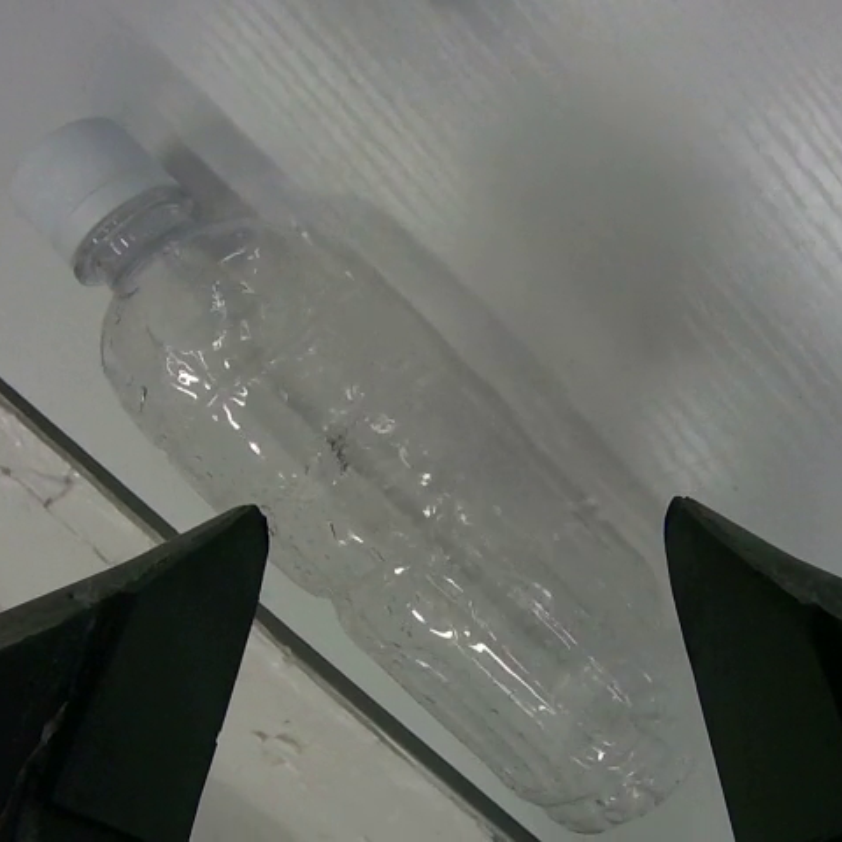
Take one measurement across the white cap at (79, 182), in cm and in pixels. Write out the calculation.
True span ≈ 2.8 cm
Opposite edges: (29, 220), (136, 141)
Apparent span = √((136 − 29)² + (220 − 141)²) = 133 px
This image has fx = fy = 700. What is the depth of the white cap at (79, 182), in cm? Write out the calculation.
Distance = focal length × true span ÷ apparent span = 700 × 2.8 ÷ 133 = 14.7 cm
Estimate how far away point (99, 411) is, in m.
0.211
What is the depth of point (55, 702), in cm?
7.8
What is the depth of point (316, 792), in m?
0.285
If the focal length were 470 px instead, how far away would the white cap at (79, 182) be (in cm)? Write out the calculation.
Distance = focal length × true span ÷ apparent span = 470 × 2.8 ÷ 133 = 9.9 cm
